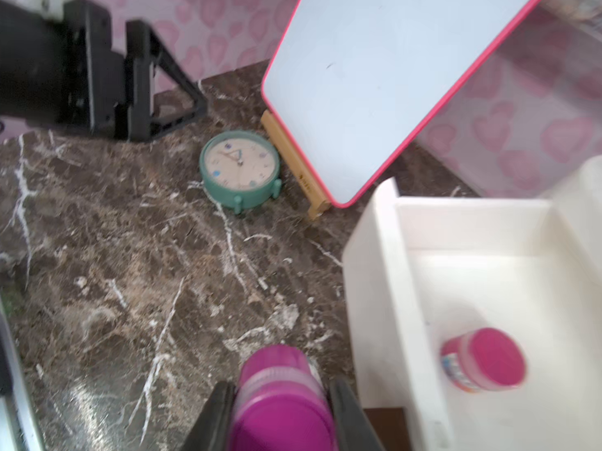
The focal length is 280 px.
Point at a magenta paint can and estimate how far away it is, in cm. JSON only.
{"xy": [281, 437], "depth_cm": 7.2}
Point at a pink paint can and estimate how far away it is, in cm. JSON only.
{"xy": [483, 362], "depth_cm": 16.3}
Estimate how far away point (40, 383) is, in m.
0.295
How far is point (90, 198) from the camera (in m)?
0.409
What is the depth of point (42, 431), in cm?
27.7
